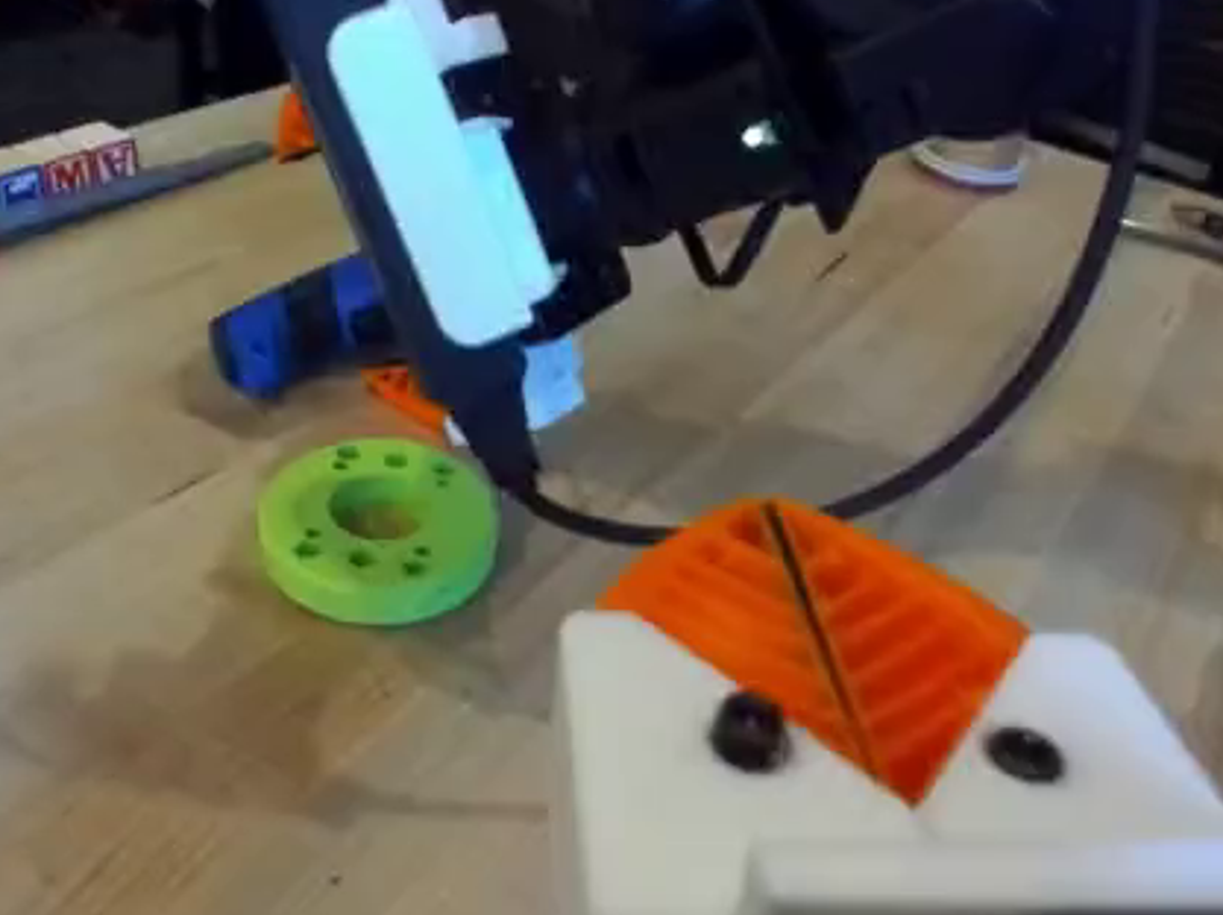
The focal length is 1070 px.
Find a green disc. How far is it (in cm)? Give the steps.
Pixel: (379, 514)
Edge pixels: (259, 532), (497, 532)
Apparent size = 497 − 259 = 238 px
Actual size ≈ 8.6 cm
Distance from the camera = focal length × actual size ÷ apparent size = 1070 × 8.6 ÷ 238 = 38.7 cm
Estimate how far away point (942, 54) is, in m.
0.298
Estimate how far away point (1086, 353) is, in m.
0.587
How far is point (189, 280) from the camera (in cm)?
55.4
